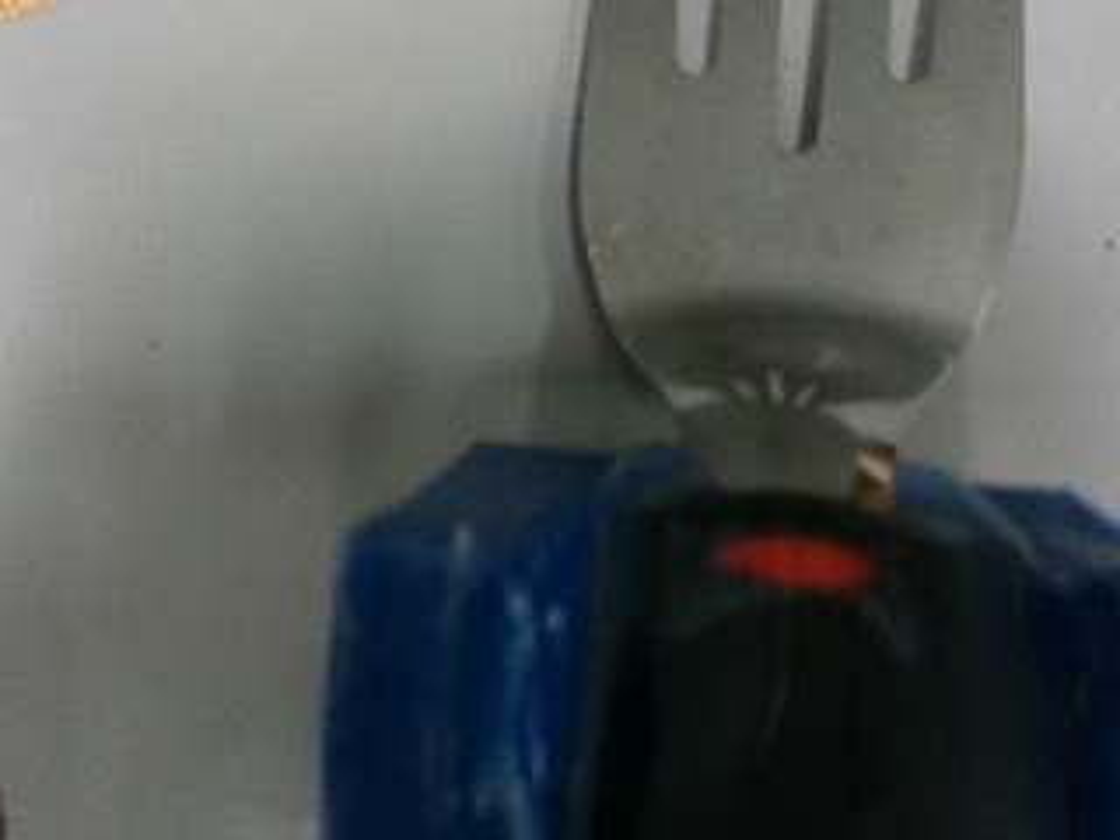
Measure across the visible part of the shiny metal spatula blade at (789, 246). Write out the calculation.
Physical size ≈ 3.8 cm
Opposite edges: (586, 246), (1006, 246)
Apparent size = 1006 - 586 = 420 px
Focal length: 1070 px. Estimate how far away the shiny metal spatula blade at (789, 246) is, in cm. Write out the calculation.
Depth = focal length * physical size / apparent size = 1070 * 3.8 / 420 = 9.7 cm
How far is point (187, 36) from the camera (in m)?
0.117
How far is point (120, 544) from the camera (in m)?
0.105
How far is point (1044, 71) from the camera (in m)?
0.108
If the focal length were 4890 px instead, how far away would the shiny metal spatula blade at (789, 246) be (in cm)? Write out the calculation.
Depth = focal length * physical size / apparent size = 4890 * 3.8 / 420 = 44.2 cm
